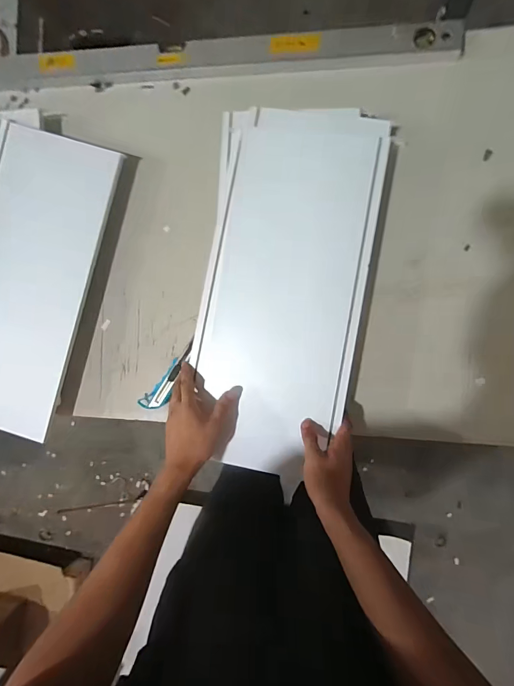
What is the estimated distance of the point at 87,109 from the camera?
649 millimetres

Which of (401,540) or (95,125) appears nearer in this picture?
(95,125)

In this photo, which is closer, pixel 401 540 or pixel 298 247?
pixel 298 247

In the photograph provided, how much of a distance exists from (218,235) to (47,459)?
1545 millimetres

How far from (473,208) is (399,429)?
1.307ft

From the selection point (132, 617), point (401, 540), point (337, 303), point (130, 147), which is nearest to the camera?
point (132, 617)

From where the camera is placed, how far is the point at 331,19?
128.9cm

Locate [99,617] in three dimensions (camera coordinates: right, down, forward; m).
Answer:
(-0.177, 0.307, 0.371)

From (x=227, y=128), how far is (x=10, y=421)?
760mm

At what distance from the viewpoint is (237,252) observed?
0.559m

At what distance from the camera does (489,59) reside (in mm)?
526

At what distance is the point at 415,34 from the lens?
54.8cm

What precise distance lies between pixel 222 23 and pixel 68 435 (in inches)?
72.58

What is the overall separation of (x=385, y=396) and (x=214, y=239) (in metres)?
0.402

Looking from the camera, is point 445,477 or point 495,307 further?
point 445,477

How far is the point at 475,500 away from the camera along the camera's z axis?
148.6 centimetres

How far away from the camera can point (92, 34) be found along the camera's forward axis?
1388mm

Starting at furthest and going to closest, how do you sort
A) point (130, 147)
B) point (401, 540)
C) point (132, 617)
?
1. point (401, 540)
2. point (130, 147)
3. point (132, 617)

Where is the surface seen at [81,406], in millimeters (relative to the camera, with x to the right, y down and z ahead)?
(-355, 129, 669)

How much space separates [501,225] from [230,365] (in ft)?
1.672

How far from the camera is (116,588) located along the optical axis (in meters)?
0.393

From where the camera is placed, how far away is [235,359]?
576mm

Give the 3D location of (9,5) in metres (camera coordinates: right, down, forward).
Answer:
(-0.696, -0.949, 0.930)
